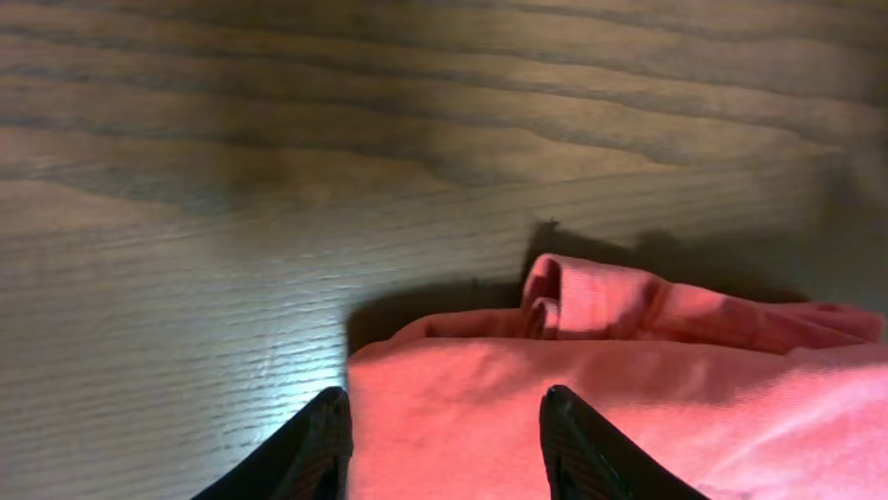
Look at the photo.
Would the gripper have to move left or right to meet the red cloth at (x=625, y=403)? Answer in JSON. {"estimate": "right"}
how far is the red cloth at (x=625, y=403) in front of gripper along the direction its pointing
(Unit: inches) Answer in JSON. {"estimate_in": 1.5}
